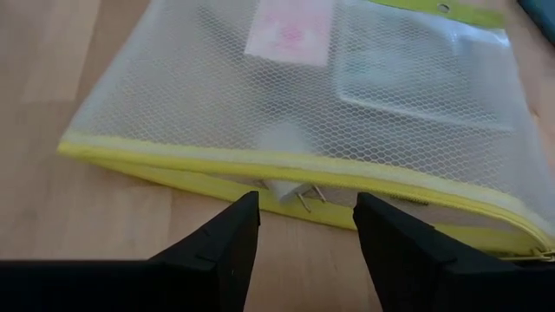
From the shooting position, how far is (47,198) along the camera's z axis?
0.644 ft

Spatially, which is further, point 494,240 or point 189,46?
point 189,46

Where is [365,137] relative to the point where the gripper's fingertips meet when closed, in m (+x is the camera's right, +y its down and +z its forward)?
(0.042, -0.030, 0.063)

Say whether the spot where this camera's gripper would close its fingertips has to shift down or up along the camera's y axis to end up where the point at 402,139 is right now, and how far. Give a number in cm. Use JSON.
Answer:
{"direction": "up", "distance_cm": 2.9}

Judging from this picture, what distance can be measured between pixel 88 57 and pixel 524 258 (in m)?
0.35

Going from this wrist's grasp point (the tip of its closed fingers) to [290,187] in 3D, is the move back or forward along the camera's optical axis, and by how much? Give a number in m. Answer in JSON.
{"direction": "forward", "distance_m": 0.072}

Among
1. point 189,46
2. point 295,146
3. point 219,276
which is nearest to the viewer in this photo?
point 219,276

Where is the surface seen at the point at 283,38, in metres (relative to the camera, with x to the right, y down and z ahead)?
(0.003, -0.098, 0.233)

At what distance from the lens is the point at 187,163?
170 mm

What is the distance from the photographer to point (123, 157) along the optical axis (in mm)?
174

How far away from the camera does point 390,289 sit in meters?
0.08

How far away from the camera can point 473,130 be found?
0.585 ft

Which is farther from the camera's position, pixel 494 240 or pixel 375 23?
pixel 375 23

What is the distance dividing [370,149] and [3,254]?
0.795ft

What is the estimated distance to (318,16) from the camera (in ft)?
0.80

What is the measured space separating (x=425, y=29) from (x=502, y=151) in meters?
0.13

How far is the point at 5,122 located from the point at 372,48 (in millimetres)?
295

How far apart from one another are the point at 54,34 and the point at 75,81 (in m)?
0.06

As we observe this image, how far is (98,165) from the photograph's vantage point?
207mm

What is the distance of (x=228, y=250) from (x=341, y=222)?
14.0 centimetres

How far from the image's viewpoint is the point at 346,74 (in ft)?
0.69

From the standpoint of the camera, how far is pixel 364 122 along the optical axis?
0.18m

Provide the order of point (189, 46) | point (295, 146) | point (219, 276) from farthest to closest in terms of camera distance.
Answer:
point (189, 46) → point (295, 146) → point (219, 276)

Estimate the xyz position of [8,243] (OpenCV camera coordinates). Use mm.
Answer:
(-178, 57, 184)

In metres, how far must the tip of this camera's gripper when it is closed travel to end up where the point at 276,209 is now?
0.09

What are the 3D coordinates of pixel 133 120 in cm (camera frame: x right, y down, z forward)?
(-9.6, -2.4, 18.6)

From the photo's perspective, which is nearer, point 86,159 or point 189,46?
point 86,159
